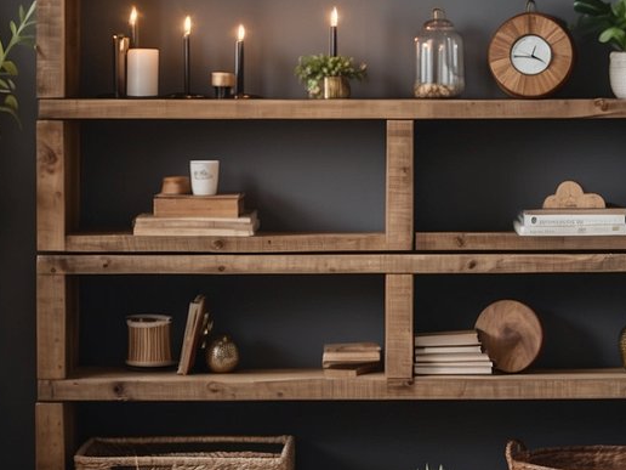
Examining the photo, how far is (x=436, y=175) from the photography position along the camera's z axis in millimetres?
3949

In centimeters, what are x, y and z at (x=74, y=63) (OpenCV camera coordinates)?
(-68, -49, 383)

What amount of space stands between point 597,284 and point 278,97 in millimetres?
1089

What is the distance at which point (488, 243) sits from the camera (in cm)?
366

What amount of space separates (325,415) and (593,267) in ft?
3.01

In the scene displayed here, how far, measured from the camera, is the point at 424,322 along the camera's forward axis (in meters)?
3.97

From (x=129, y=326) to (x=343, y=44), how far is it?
1021 mm

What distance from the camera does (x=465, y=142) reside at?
155 inches

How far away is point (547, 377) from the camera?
12.1 feet

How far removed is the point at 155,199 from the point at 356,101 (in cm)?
61

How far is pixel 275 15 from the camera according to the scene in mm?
3923

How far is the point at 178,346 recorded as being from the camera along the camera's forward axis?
3.92 metres

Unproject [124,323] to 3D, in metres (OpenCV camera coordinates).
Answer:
(-0.56, 0.26, 4.00)

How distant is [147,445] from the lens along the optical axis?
12.8 ft

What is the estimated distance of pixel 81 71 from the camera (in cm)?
397

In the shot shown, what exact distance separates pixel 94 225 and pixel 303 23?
2.82 feet

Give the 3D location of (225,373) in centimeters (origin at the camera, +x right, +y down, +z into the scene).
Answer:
(-25, 39, 381)

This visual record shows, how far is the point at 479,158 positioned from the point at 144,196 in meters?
0.99
